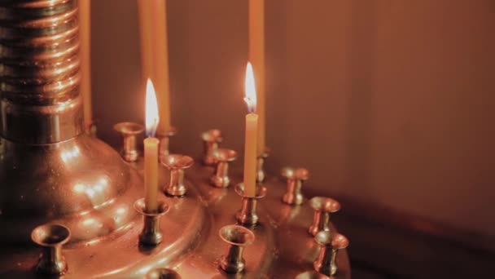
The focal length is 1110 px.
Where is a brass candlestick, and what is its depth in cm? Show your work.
Position in the image: (51, 248)
Endpoints: (50, 224), (52, 274)
Size in pixels = sqrt((52 - 50)**2 + (274 - 224)**2) = 50 px
Physical size ~ 2.5 cm
Distance from the camera = focal length * physical size / size in pixels = 1110 * 2.5 / 50 = 55.5 cm
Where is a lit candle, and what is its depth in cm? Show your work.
Position in the image: (251, 135)
Endpoints: (249, 63), (251, 195)
Size in pixels = sqrt((251 - 249)**2 + (195 - 63)**2) = 132 px
Physical size ~ 7.5 cm
Distance from the camera = focal length * physical size / size in pixels = 1110 * 7.5 / 132 = 63.1 cm
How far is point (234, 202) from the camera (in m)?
0.68
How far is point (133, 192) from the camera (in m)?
0.64
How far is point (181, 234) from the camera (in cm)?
61.7
